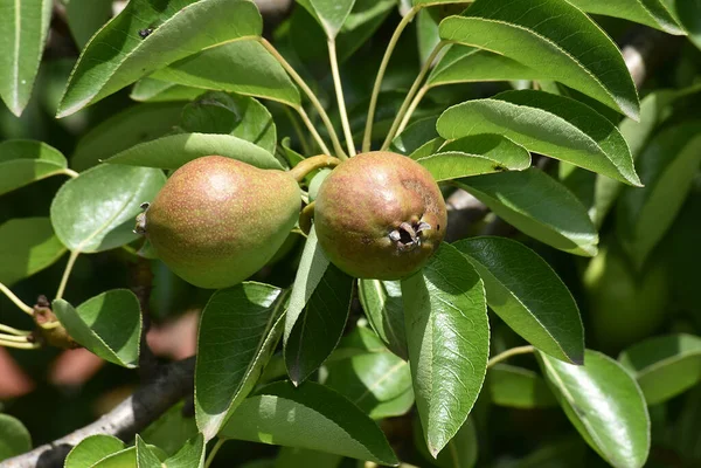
Which one is closer to the lens, the green leaf at (446,342) or the spot at pixel (681,0), in this image?
=> The green leaf at (446,342).
Of the two, the pear with blemished skin at (221,220) and the spot at pixel (671,385), which is closest to the camera?
=> The pear with blemished skin at (221,220).
Which sits further from the lens, the spot at pixel (658,186) or the spot at pixel (13,19)?
=> The spot at pixel (658,186).
